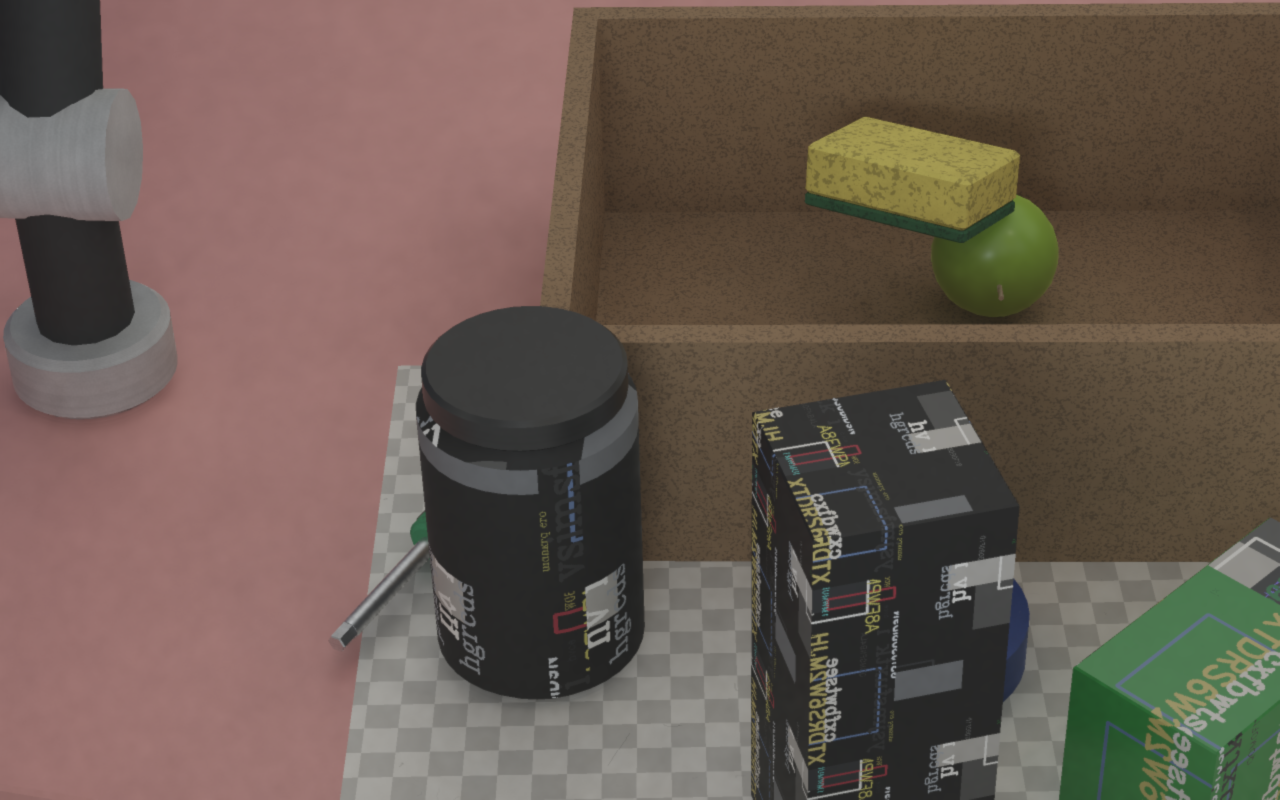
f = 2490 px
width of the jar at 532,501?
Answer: 0.087 meters
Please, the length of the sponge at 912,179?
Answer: 0.102 meters
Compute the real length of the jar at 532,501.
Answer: 0.164 meters
